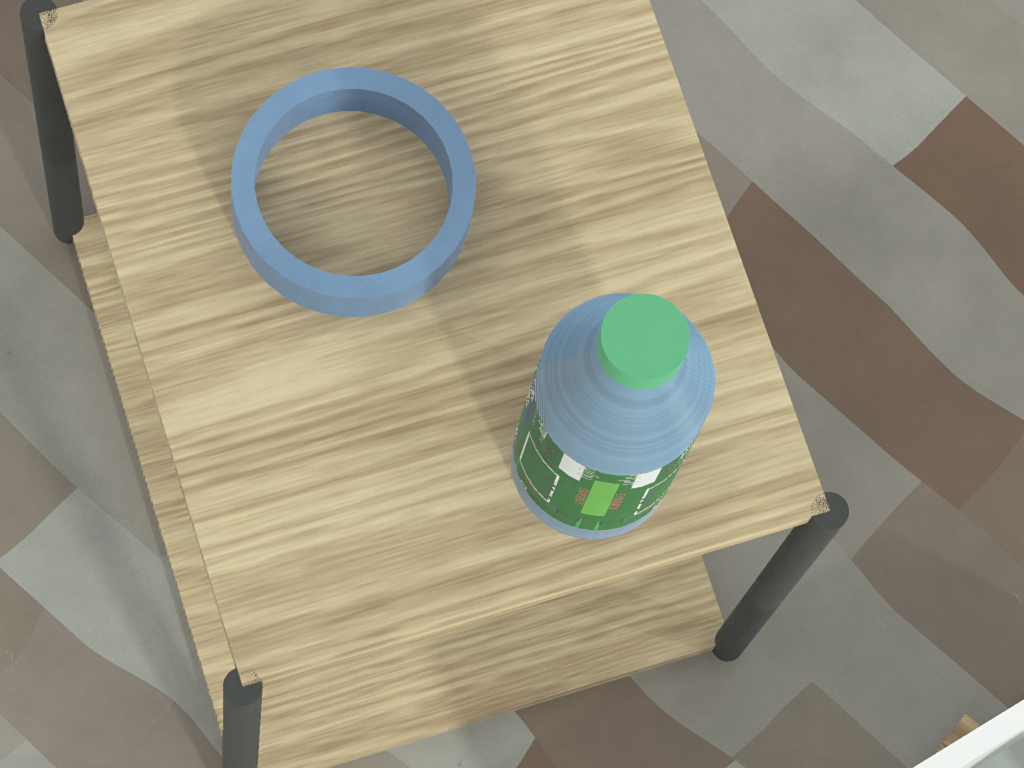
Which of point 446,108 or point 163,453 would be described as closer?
point 446,108

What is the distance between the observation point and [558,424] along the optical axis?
1.116m

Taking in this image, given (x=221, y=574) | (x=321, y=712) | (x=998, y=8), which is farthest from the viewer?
(x=998, y=8)

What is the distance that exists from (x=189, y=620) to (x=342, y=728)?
8.5 centimetres

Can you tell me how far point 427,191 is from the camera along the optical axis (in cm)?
125.9

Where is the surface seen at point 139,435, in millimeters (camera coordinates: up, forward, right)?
(-24, 1482, -171)

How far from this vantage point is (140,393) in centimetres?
148.7

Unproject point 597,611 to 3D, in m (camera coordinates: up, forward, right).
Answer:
(-0.104, 1.478, 0.039)

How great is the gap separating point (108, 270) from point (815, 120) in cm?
35.0

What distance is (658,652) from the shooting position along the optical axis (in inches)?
58.07

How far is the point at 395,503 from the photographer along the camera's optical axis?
1.223 meters

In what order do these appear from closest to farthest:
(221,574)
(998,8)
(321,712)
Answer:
(221,574) < (321,712) < (998,8)

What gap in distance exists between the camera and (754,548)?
150.4 centimetres

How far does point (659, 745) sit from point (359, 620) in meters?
0.303

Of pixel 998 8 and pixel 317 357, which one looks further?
pixel 998 8

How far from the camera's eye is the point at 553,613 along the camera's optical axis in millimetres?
1476

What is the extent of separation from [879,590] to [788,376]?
11.1 centimetres

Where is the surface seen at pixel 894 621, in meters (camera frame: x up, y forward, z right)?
(-0.111, 1.500, 0.178)

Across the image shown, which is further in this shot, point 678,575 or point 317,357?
point 678,575

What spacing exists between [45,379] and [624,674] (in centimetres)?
30.1

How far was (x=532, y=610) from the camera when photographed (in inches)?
58.08

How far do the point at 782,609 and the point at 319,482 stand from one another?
1.133 feet

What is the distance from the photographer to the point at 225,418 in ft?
4.025
